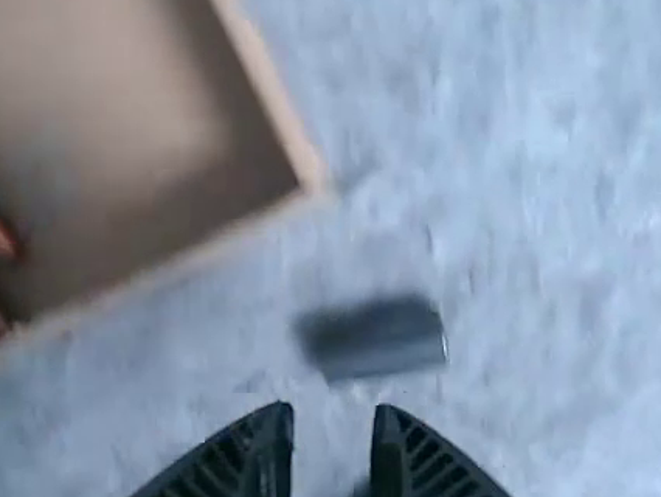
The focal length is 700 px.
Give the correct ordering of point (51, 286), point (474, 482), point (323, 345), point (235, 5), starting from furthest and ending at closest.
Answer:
point (51, 286)
point (323, 345)
point (235, 5)
point (474, 482)

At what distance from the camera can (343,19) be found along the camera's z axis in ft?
0.69

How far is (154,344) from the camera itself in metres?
0.21

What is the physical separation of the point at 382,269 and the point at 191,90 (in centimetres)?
7.7

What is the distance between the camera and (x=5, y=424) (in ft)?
0.70

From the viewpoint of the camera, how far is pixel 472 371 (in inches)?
7.92

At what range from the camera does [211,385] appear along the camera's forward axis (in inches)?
8.19

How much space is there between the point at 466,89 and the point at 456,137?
14 millimetres

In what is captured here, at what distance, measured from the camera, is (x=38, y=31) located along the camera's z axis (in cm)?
21.7

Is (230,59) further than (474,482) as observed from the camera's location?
Yes

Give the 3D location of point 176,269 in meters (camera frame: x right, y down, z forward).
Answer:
(-0.035, 0.005, 0.159)

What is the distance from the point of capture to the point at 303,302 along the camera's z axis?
0.677 feet

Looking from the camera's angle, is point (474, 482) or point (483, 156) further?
point (483, 156)

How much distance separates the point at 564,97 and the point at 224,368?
12.7 centimetres

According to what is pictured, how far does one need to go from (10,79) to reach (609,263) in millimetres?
185

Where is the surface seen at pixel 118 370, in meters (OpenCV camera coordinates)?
(-0.064, 0.037, 0.211)

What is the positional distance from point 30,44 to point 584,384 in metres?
0.19

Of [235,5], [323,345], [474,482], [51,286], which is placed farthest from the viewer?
[51,286]

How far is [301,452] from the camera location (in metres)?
0.20

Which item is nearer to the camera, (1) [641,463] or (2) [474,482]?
(2) [474,482]

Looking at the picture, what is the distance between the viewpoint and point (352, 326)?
0.20 metres

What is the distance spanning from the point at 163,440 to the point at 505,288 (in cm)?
11.1

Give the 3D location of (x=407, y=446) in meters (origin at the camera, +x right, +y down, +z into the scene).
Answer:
(0.013, 0.033, 0.113)
